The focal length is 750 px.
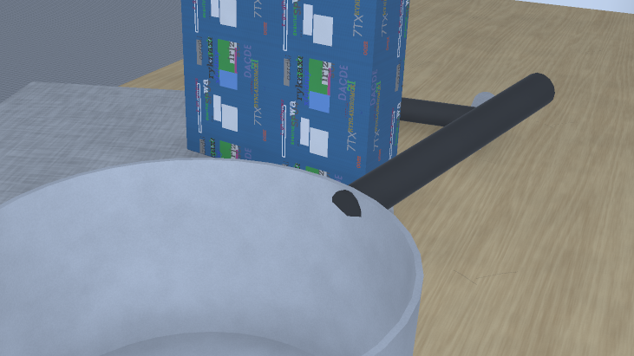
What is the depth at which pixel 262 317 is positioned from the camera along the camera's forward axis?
1.441 ft

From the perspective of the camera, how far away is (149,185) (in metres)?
0.403

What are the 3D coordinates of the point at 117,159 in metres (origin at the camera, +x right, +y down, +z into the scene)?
(-0.182, -0.017, 0.680)

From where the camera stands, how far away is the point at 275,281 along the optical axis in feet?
1.399

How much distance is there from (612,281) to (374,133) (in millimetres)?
208

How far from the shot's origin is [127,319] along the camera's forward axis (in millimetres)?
427

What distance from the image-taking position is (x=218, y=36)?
638 mm

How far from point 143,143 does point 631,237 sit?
44.1 centimetres

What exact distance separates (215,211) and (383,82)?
0.225 meters

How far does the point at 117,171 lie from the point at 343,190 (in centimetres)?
11.9

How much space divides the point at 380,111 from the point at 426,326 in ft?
0.638

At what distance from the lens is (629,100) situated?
895 mm

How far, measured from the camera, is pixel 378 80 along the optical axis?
57.9cm

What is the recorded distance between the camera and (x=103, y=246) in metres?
0.402

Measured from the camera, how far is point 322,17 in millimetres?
574

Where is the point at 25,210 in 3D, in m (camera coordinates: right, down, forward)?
(-0.140, 0.015, 0.360)

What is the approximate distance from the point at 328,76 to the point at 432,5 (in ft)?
2.709

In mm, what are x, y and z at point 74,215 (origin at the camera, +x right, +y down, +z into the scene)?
(-125, 19, 384)
